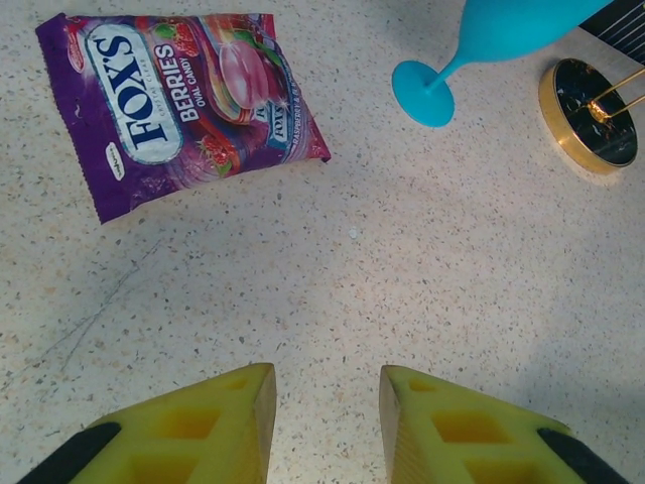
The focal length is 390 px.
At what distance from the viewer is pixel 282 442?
0.240 meters

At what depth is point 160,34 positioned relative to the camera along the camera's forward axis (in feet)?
0.833

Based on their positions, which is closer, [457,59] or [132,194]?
[132,194]

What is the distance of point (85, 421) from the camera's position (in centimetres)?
20.2

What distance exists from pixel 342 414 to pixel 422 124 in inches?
10.57

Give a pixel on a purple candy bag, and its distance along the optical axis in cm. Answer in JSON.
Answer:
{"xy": [181, 102], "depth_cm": 25.1}

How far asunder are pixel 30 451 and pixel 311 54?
13.19 inches

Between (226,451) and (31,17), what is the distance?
316 mm

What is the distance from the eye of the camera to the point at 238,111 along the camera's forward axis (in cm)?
26.2

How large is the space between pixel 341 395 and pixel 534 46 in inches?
11.37

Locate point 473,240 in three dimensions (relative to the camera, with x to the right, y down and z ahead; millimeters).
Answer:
(138, -1, 358)

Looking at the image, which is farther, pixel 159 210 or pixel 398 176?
pixel 398 176

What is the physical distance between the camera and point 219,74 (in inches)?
10.35

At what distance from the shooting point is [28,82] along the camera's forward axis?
24.1cm

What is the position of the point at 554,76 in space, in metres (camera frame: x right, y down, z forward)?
(0.281, -0.200, 0.469)

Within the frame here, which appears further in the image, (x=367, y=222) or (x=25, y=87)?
(x=367, y=222)

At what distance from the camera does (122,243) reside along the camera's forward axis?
236 millimetres

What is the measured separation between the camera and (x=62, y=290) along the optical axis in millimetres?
216
